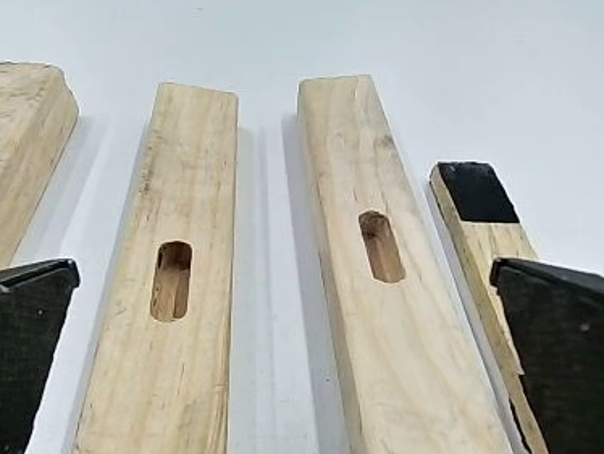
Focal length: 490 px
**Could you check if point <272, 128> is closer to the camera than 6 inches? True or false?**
false

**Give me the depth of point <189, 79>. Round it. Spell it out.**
ten inches

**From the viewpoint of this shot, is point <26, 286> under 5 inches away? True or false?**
true

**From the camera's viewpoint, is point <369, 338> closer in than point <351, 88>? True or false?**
true

